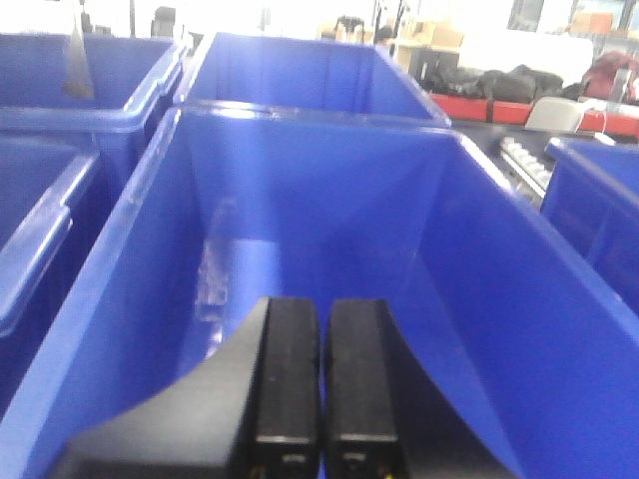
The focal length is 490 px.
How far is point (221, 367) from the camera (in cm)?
8.7
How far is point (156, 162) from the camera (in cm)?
44.2
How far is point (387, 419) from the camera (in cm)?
7.5
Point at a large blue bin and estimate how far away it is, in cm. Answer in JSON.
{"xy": [243, 207], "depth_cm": 61.8}
